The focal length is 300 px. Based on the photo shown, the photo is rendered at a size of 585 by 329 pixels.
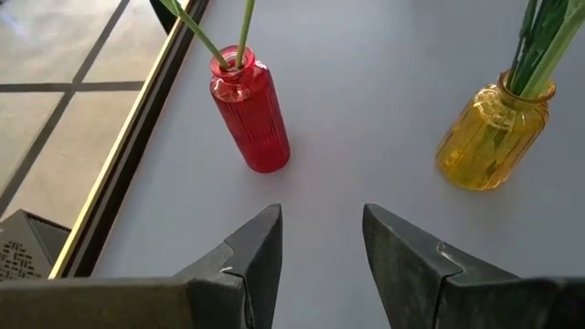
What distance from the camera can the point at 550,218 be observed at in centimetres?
26.5

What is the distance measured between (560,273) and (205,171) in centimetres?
34.7

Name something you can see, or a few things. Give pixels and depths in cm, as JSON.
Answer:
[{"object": "yellow vase", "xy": [488, 137], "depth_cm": 23.7}, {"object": "red vase", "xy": [249, 115], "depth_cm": 24.5}]

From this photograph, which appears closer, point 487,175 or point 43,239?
point 487,175

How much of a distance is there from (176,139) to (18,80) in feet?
7.36

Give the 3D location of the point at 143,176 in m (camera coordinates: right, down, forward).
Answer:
(-0.176, 0.011, 0.343)

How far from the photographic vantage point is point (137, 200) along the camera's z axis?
1.077 ft

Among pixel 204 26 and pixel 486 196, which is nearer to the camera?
pixel 486 196

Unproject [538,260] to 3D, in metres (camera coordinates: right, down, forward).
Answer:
(0.207, 0.080, 0.249)

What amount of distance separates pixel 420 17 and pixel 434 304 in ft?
1.51

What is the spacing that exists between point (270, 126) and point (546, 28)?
0.20 metres

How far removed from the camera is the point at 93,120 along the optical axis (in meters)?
1.59

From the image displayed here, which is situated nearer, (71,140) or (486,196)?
(486,196)

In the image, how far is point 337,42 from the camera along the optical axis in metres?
0.42

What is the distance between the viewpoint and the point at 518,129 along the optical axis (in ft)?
0.72

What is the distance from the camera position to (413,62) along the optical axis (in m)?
0.38

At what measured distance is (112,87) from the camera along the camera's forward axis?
67.27 inches

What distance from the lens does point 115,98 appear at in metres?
1.66
